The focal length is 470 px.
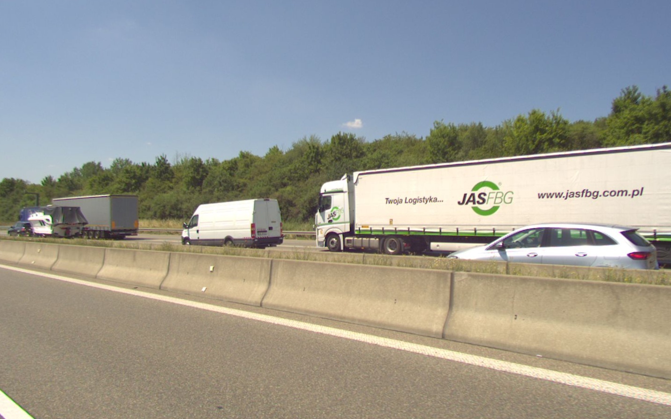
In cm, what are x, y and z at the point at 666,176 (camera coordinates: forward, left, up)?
(1449, -1032, 99)

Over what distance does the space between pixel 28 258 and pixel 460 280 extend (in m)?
16.8

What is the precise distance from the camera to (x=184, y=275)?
9.98m

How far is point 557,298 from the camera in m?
5.07

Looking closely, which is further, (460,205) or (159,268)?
(460,205)

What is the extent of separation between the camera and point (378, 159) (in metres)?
49.5

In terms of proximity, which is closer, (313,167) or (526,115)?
(526,115)

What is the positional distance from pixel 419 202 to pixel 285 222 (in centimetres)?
680

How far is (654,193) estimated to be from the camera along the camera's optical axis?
14722 mm

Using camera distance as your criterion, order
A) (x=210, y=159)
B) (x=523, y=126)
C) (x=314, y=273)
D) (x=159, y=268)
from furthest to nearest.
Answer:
1. (x=210, y=159)
2. (x=523, y=126)
3. (x=159, y=268)
4. (x=314, y=273)

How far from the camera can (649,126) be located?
3521 cm

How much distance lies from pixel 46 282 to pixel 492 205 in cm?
1509

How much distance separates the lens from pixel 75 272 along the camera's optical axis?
13.5 meters

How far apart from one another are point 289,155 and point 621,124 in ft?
134

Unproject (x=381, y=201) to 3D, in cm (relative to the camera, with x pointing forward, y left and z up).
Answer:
(2184, -217, 36)

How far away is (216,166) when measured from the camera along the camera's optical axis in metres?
78.5

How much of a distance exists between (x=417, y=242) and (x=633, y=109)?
27.0 m

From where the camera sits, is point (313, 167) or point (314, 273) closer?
point (314, 273)

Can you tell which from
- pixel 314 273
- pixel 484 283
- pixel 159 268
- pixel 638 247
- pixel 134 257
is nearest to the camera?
pixel 484 283

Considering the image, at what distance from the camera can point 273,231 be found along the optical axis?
22.4m

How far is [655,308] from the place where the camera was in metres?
4.47

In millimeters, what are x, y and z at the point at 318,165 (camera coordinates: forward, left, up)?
(59535, 2135, 5484)

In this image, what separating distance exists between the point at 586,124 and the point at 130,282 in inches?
1619
